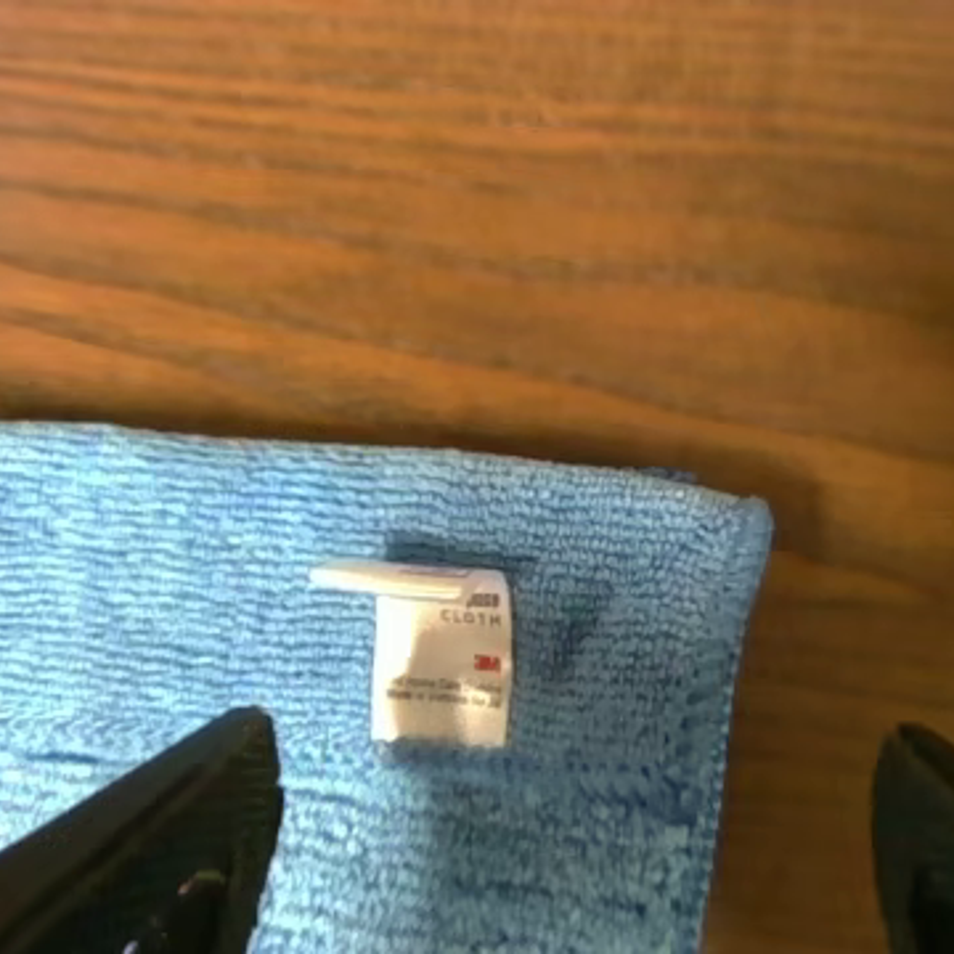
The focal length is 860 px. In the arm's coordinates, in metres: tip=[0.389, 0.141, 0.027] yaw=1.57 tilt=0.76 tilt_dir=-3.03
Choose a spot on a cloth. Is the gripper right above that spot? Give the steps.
Cloth: pixel (25, 594)
Where the gripper would land: (588, 784)
Offset right in the image: about -0.084 m
Offset up in the image: about 0.025 m
Image right, in the arm's axes = (cos(yaw), sin(yaw)) = (cos(1.57), sin(1.57)) = (0.001, 1.000)
Image up, in the arm's axes = (-sin(yaw), cos(yaw)) = (-1.000, 0.001)
Move = offset right * image right + offset up * image up = -0.084 * (0.001, 1.000) + 0.025 * (-1.000, 0.001) = (-0.025, -0.084) m
New position = tip + move = (0.389, 0.141) + (-0.025, -0.084) = (0.364, 0.057) m
Distance to move = sqrt((-0.025)^2 + (-0.084)^2) = 0.088 m
Lined up (within 0.02 m)? 0.088 >= 0.02, so no
